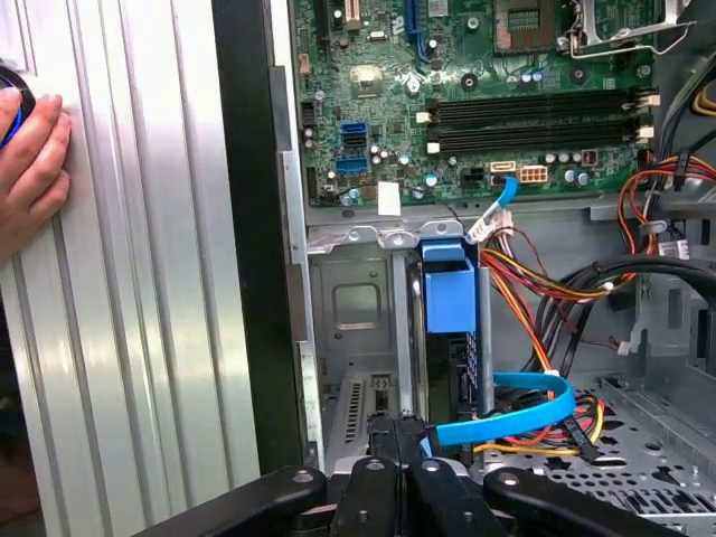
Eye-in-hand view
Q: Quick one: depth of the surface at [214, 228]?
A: 13.8 inches
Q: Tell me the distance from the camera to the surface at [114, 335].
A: 14.3 inches
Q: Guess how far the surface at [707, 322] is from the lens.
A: 13.0 inches
